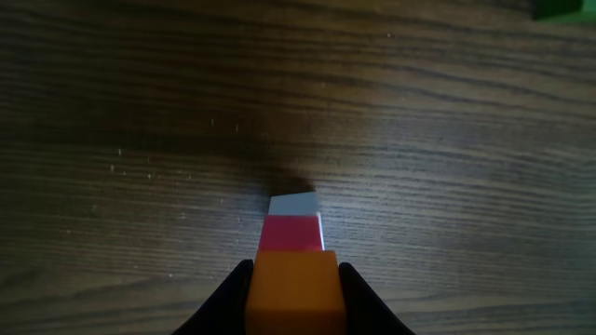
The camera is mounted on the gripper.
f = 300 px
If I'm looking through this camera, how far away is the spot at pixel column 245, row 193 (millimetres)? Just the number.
169
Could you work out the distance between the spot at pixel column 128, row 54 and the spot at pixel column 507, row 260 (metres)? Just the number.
0.242
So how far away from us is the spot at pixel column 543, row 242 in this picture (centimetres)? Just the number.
17.8
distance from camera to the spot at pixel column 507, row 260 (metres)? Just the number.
0.181
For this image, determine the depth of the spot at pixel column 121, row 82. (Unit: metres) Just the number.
0.152
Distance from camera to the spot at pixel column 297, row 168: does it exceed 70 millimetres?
yes
